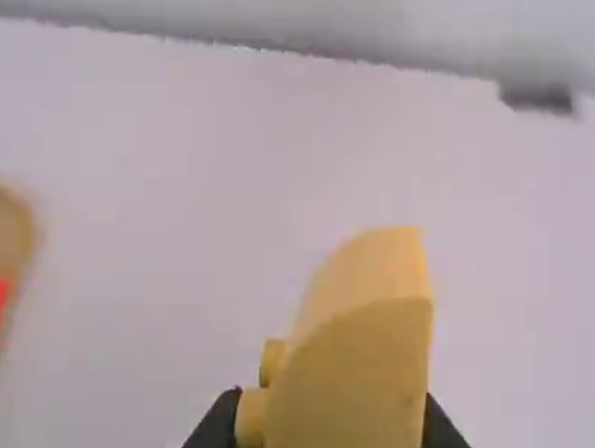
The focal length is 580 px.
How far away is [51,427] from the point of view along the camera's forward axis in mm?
326

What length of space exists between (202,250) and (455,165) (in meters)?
0.199

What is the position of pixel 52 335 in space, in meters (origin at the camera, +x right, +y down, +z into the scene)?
(-0.144, 0.065, 0.350)

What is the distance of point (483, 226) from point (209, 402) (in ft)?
0.730

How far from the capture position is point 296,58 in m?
0.472

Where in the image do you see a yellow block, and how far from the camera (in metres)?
(345, 426), 0.074 metres

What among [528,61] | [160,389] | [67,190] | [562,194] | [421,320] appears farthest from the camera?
[528,61]

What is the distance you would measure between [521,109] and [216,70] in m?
0.250

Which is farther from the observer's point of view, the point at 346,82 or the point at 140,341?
the point at 346,82

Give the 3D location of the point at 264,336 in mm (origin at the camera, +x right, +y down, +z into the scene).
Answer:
(-20, 69, 361)

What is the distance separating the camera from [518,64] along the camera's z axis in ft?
1.631

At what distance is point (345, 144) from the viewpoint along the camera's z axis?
435mm

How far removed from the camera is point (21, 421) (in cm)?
32.6

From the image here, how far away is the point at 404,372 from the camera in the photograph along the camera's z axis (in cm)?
7.2

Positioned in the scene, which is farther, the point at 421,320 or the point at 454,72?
the point at 454,72

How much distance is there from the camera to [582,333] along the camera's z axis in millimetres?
382

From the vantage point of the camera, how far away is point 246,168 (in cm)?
41.7

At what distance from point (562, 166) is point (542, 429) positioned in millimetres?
204
